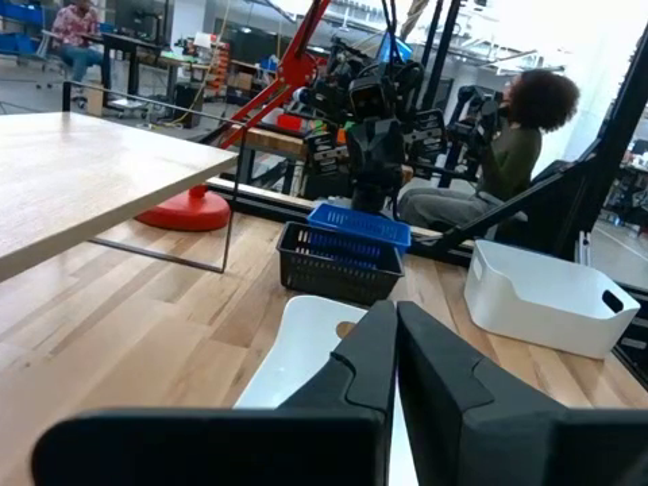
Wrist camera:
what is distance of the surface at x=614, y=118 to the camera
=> about 0.662 meters
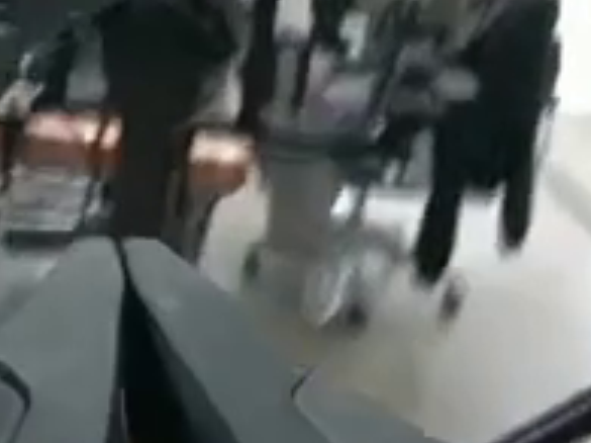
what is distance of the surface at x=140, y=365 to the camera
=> about 0.089 meters
